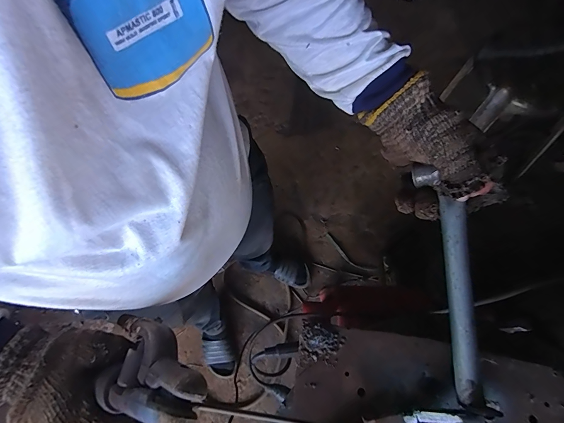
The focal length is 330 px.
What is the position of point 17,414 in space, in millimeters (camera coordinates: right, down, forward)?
(-229, 176, 285)

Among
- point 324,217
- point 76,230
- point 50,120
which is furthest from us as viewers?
point 324,217

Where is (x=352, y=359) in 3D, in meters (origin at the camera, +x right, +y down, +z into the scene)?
(0.074, 0.156, 0.346)

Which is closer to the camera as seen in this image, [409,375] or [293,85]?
[409,375]

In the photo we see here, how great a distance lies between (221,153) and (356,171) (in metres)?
1.15

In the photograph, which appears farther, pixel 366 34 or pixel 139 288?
pixel 366 34

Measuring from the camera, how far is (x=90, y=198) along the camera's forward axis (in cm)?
19.4

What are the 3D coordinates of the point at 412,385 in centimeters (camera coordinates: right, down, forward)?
(13.3, 17.8, 33.6)

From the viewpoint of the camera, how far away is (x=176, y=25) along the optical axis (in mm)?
187

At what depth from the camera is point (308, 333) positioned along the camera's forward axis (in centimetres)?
34.9

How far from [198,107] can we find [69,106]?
77mm

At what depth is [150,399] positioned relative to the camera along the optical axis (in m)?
0.23

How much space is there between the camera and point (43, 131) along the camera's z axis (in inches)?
6.07

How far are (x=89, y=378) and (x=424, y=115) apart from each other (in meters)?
0.41

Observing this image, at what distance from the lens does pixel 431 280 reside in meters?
1.13

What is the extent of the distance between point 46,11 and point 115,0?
0.109 ft

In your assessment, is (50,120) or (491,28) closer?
(50,120)

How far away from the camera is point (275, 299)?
120.2 cm

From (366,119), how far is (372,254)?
926mm

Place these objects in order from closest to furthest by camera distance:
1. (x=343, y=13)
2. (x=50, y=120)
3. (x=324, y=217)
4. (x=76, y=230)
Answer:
(x=50, y=120)
(x=76, y=230)
(x=343, y=13)
(x=324, y=217)

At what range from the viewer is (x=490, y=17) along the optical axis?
1.60 m

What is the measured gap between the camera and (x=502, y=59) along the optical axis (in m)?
1.01

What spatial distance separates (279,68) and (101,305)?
1447mm
